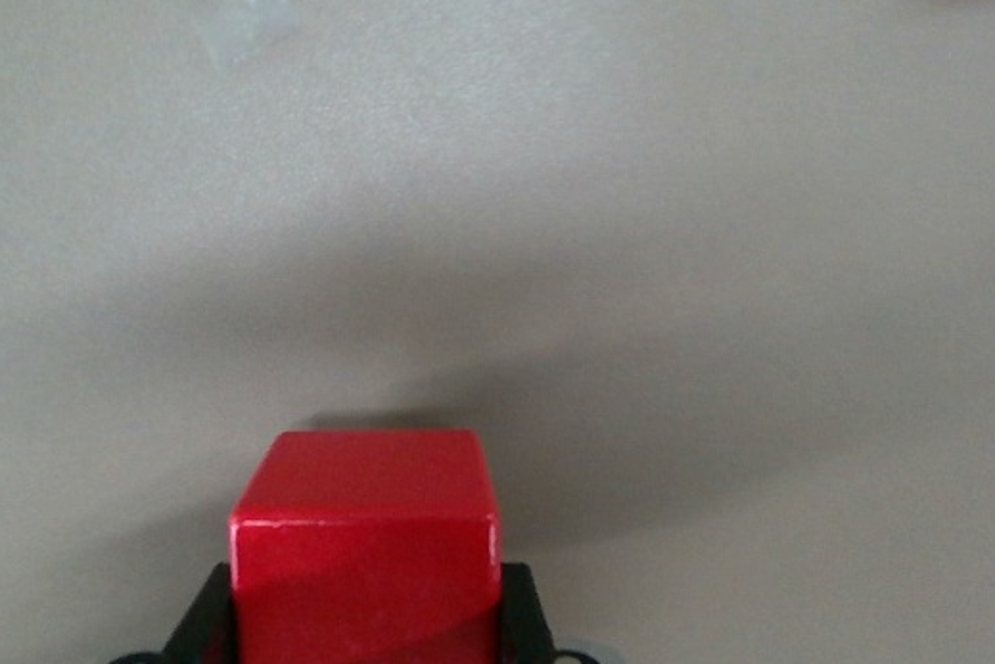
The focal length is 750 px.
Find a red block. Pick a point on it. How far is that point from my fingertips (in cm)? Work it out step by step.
Where the fingertips would meet: pixel (369, 601), depth ≈ 16.4 cm
Red block: pixel (365, 532), depth ≈ 13.3 cm
Ahead = object depth - fingertip depth = 13.3 - 16.4 = -3.1 cm
Right of the fingertips ≈ 0.1 cm
Down from the fingertips ≈ -2.4 cm
Total distance = √(ahead² + right² + down²) = √((-3.1)² + 0.1² + (-2.4)²) = 3.9 cm
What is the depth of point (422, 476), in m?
0.152
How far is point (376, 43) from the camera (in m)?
0.185
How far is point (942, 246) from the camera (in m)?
0.201
